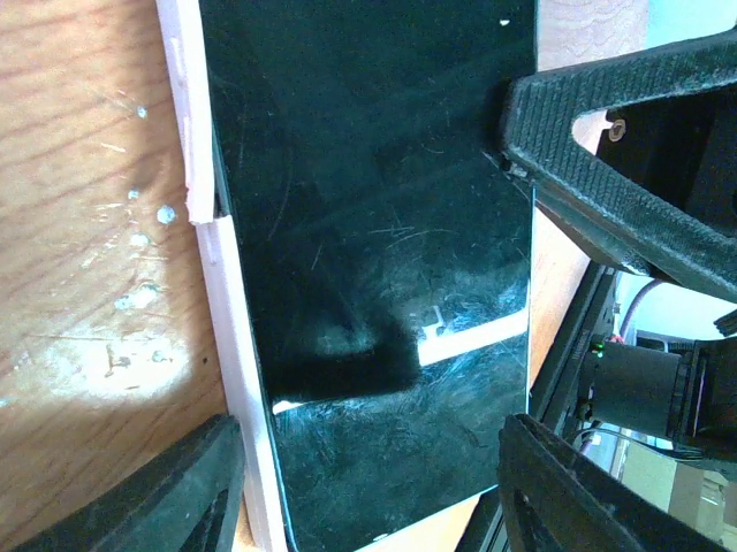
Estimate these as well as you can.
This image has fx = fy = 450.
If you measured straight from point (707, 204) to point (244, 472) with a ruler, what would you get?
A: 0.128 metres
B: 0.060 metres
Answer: A
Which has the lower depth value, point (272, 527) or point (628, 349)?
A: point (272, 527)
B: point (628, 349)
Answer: A
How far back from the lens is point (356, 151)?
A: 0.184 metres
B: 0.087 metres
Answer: B
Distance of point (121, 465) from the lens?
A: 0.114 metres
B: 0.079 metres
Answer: B
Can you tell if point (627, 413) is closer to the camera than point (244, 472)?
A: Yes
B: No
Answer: B
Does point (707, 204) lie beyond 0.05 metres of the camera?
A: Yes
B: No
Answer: A
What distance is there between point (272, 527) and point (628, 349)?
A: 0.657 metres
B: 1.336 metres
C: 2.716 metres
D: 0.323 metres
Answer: D
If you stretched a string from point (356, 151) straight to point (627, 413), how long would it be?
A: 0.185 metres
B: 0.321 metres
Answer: B
